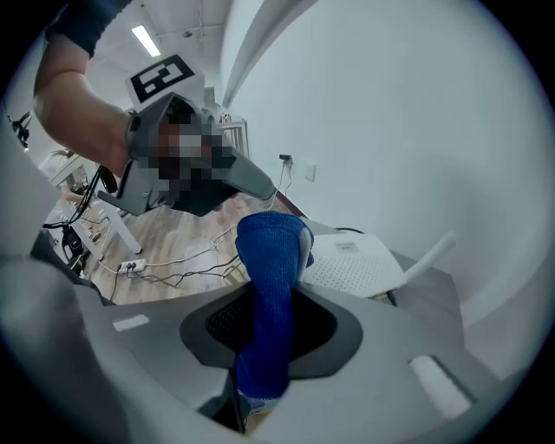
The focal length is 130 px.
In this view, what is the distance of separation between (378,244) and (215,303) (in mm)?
260

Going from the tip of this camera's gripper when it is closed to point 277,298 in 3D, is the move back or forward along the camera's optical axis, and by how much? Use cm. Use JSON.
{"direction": "back", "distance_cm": 2.6}

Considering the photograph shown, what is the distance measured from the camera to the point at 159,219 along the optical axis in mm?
1040

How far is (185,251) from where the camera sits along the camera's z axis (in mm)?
733

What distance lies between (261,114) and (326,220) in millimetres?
1232

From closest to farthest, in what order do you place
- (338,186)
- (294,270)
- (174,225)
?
(294,270) → (338,186) → (174,225)

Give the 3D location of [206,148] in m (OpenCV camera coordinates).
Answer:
(-0.056, -0.057, 0.090)

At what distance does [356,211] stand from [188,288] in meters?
0.863

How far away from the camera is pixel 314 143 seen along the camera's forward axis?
0.607 metres

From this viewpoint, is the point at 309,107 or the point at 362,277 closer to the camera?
the point at 362,277

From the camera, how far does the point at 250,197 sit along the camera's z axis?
1262mm

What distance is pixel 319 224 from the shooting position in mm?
317

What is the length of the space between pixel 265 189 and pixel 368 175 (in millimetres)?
448

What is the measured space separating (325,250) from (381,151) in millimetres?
390

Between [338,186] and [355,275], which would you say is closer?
[355,275]

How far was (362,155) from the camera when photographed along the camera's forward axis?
398 mm

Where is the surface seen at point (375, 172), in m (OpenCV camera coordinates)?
(0.333, -0.161, 0.368)

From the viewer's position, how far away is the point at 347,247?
20.2 cm

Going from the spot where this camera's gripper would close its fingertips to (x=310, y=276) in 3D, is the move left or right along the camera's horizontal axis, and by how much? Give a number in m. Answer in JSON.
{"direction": "right", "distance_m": 0.051}

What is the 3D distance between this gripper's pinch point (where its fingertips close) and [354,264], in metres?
0.143

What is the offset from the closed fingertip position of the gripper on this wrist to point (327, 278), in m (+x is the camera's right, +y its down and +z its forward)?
(0.074, 0.027, 0.055)

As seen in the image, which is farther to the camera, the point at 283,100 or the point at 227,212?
the point at 227,212

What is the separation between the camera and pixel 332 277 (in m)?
0.163

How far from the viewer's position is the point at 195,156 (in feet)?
0.294

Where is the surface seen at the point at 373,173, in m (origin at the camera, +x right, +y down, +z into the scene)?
(0.330, -0.161, 0.379)

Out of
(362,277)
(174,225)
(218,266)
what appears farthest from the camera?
(174,225)

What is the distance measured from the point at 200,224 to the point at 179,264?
0.380m
